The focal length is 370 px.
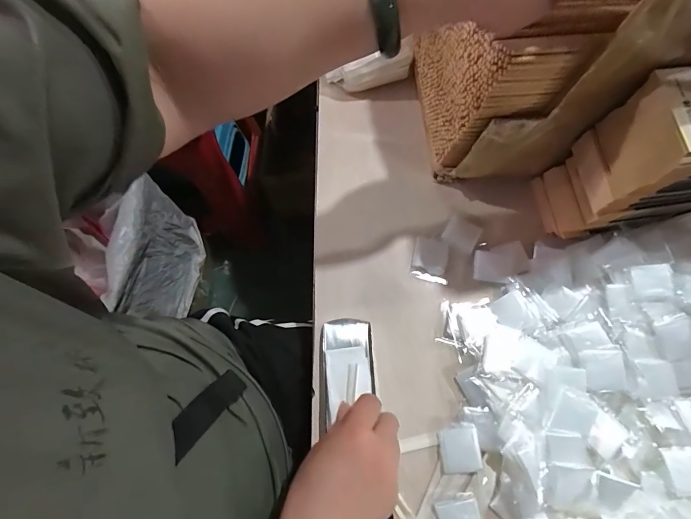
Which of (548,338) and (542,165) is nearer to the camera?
(548,338)

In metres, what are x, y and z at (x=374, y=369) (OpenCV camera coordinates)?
(0.032, 0.120, 0.401)

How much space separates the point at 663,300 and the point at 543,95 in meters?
0.248

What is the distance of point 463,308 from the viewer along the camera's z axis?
0.417m

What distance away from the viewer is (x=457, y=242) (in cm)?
45.0

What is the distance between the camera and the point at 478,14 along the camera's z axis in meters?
0.257

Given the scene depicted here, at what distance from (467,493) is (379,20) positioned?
41.5 cm

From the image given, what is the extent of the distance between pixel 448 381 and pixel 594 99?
0.304 m

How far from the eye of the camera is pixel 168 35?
0.749 feet

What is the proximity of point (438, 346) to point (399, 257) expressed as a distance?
112 millimetres

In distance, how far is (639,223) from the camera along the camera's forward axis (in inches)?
15.91

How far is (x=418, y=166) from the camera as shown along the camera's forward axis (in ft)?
1.586

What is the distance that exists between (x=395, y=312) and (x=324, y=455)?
17.6 cm

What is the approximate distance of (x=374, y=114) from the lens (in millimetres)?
516

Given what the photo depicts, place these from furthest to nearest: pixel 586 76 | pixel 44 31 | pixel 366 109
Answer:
pixel 366 109 > pixel 586 76 > pixel 44 31

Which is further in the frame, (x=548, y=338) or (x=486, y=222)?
(x=486, y=222)

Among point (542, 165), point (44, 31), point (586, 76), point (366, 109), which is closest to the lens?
point (44, 31)

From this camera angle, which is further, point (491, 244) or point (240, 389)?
point (491, 244)

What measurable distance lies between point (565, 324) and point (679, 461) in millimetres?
150

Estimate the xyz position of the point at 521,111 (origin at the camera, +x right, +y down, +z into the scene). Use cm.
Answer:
(16.9, -14.2, 35.2)

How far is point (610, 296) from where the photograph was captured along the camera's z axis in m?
0.390

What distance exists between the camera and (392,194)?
0.493 m

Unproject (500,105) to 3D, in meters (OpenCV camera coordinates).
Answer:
(0.144, -0.143, 0.343)
